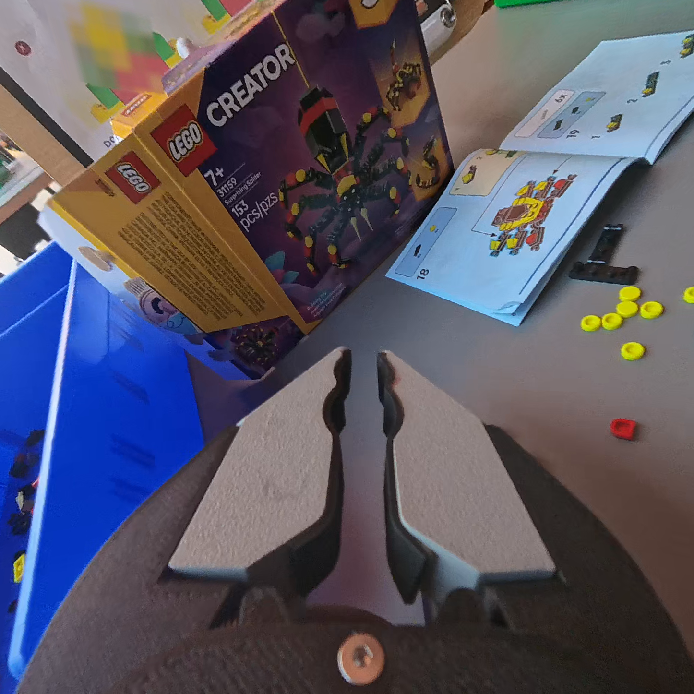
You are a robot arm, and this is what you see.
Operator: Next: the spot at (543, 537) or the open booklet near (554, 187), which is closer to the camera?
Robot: spot at (543, 537)
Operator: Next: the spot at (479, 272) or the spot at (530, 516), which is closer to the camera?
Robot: spot at (530, 516)
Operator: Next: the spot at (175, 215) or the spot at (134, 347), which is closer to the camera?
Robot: spot at (175, 215)
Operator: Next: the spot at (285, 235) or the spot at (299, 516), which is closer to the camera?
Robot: spot at (299, 516)
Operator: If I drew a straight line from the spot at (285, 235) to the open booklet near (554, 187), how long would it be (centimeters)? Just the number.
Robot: 15.2
